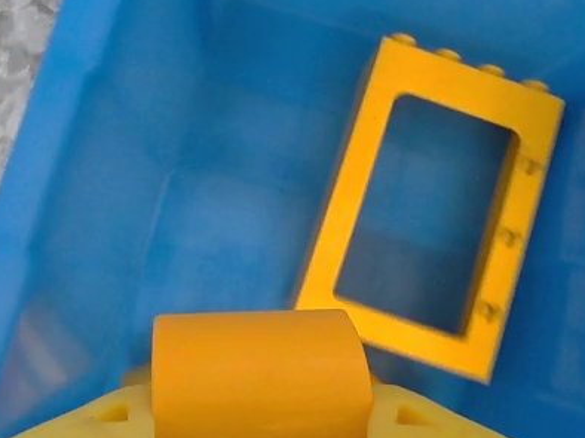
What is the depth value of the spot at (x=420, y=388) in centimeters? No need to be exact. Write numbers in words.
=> twenty-two centimetres
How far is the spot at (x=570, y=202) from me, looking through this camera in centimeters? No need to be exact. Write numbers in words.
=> eighteen centimetres
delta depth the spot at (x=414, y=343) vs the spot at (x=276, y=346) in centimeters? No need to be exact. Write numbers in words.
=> eleven centimetres
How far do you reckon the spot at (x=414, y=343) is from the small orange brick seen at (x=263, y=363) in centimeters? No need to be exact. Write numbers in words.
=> twelve centimetres
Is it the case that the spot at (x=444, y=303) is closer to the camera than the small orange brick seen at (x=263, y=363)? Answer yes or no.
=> no
